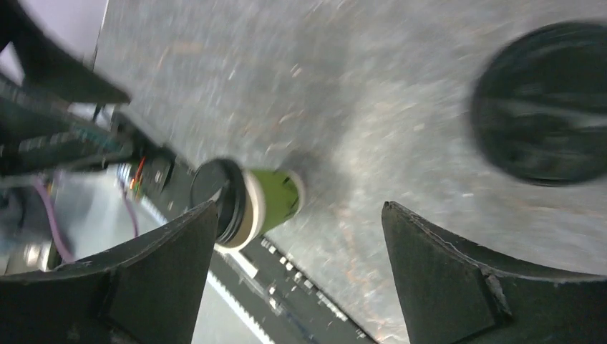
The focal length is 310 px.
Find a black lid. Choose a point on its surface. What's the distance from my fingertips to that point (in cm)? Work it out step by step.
Where the fingertips would meet: pixel (298, 208), depth ≈ 15.0 cm
Black lid: pixel (538, 111), depth ≈ 16.8 cm
Ahead = object depth − fingertip depth = 16.8 − 15.0 = 1.8 cm
Right of the fingertips ≈ 13.2 cm
Down from the fingertips ≈ -5.1 cm
Straight-line distance = √(ahead² + right² + down²) = √(1.8² + 13.2² + (-5.1)²) = 14.3 cm
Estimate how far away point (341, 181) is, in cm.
36.1
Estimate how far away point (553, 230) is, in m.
0.26
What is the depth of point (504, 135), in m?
0.18
